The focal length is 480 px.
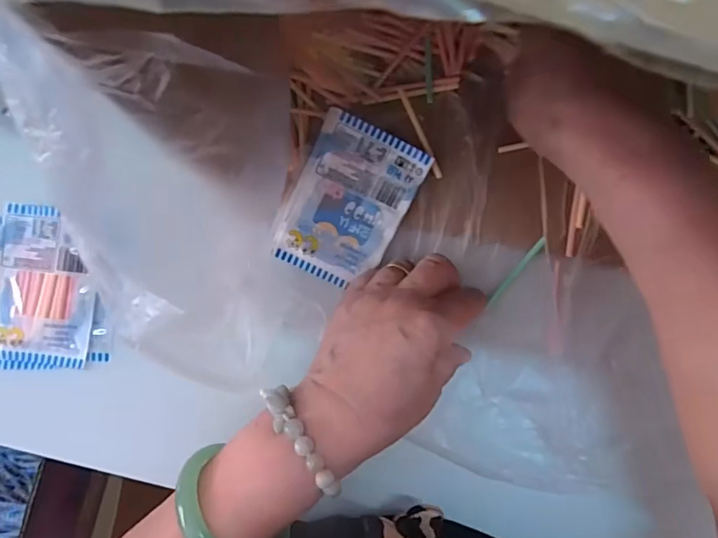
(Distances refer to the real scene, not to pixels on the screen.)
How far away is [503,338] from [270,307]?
0.161m

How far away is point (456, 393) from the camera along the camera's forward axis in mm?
335

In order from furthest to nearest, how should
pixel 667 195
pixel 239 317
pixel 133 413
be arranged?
pixel 133 413
pixel 239 317
pixel 667 195

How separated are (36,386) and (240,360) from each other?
145 millimetres

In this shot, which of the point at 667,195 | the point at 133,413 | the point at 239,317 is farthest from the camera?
the point at 133,413

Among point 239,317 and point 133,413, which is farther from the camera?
point 133,413

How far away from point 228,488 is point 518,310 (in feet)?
0.707

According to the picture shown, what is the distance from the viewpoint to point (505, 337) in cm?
33.6

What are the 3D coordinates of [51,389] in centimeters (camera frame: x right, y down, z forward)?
(-21.2, 8.4, 32.6)

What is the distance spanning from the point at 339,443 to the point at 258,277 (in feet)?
0.403

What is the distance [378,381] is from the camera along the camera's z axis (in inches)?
9.99

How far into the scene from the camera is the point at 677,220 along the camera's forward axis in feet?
0.768

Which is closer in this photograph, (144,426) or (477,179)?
(477,179)

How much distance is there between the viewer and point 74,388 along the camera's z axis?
337 mm

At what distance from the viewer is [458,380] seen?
1.104 ft

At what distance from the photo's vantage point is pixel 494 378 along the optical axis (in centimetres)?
33.6

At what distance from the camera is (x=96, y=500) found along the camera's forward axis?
0.534 meters

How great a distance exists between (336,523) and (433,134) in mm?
267

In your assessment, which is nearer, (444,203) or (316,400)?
(316,400)

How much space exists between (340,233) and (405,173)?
0.058m

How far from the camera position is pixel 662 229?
238 millimetres

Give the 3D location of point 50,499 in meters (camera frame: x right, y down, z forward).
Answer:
(-0.259, 0.194, 0.395)

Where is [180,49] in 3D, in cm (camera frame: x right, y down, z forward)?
(-5.1, -6.2, 13.8)
